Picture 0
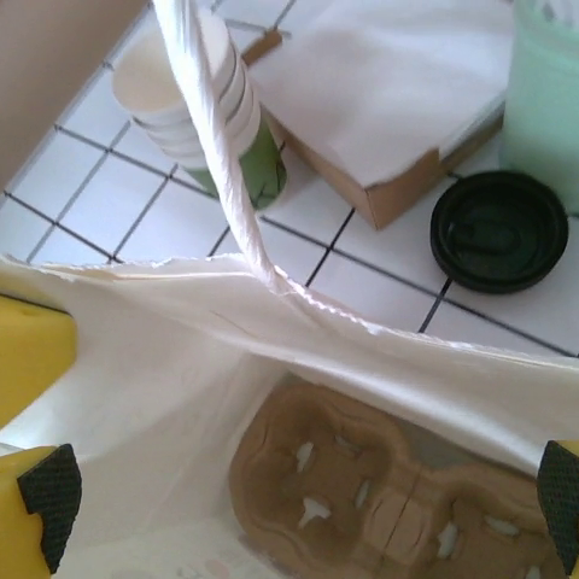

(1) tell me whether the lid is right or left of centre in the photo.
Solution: right
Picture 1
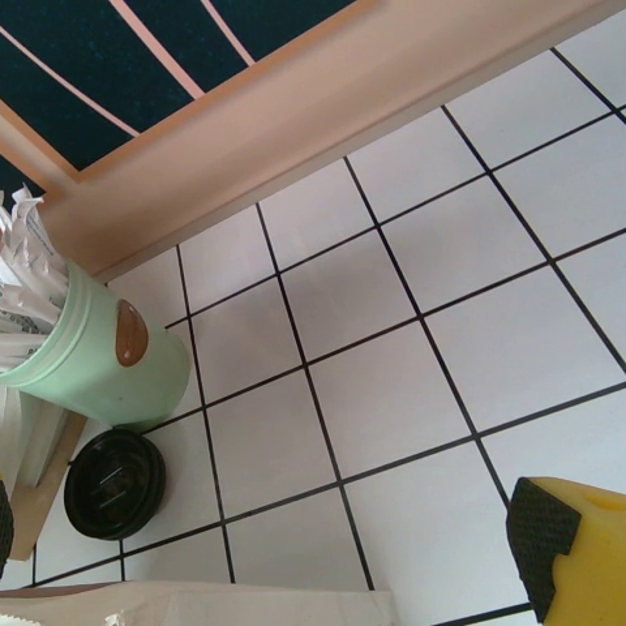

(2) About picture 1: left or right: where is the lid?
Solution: left
